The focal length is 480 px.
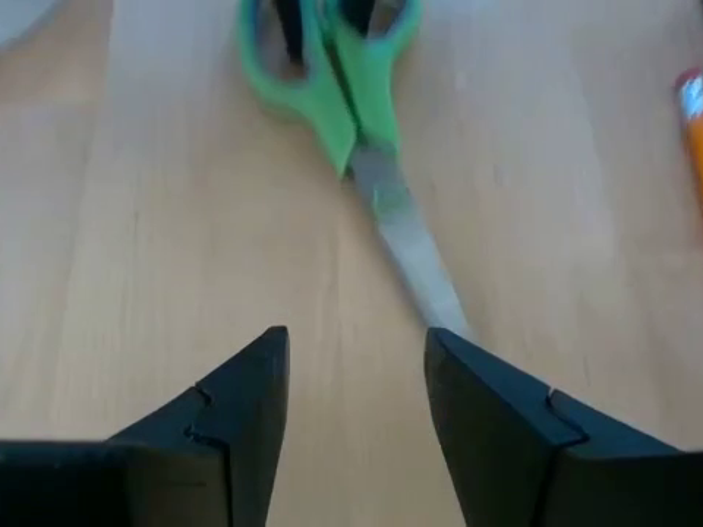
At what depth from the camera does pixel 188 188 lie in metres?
0.17

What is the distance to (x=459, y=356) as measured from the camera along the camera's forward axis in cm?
8.9

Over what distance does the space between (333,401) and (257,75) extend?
0.410 feet

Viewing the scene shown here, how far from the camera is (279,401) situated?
8.6 cm

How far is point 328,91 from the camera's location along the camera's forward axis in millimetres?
173

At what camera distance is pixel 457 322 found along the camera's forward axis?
15.4 centimetres

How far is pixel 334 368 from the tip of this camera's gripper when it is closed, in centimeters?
4.7

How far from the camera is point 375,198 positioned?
0.17 metres

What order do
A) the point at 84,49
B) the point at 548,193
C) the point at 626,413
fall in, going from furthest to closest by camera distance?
the point at 84,49 > the point at 548,193 > the point at 626,413

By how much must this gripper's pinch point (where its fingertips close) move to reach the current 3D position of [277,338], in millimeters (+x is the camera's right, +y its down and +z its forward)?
(-17, -5, -14)

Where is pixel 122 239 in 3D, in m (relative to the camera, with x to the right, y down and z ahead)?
(-0.084, -0.009, 0.167)

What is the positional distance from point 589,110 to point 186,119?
0.15m

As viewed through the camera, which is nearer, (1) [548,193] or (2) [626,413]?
(2) [626,413]

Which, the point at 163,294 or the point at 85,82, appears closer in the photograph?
the point at 163,294

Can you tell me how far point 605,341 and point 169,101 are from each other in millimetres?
182

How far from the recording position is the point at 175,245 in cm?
16.6

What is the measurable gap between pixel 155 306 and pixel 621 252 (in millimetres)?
159

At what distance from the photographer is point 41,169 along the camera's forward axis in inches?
6.94

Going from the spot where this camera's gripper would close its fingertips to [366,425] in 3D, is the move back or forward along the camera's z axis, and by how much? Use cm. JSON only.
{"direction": "forward", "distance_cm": 3.8}

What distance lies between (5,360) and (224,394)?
0.13 m

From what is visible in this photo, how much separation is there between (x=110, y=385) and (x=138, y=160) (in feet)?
0.28

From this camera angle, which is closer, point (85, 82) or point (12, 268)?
point (12, 268)

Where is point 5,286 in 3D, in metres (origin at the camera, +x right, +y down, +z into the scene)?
(-0.125, 0.008, 0.160)

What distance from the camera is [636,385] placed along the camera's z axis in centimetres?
15.2

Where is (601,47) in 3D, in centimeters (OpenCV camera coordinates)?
(9.8, -8.5, 19.4)

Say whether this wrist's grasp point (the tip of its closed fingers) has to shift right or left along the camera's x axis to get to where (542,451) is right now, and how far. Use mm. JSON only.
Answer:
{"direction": "right", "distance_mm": 22}

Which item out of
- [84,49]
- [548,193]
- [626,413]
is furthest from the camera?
[84,49]
